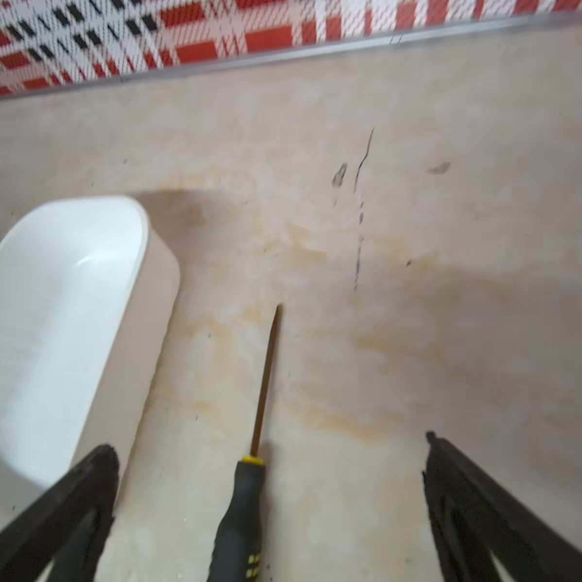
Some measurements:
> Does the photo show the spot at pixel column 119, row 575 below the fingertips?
yes
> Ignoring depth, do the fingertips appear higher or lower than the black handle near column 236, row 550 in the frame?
higher
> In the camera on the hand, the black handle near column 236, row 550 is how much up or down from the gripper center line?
down: 11.9 centimeters
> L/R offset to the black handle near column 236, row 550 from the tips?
left: 1.6 centimeters
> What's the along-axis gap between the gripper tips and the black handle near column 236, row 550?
3.8 centimeters
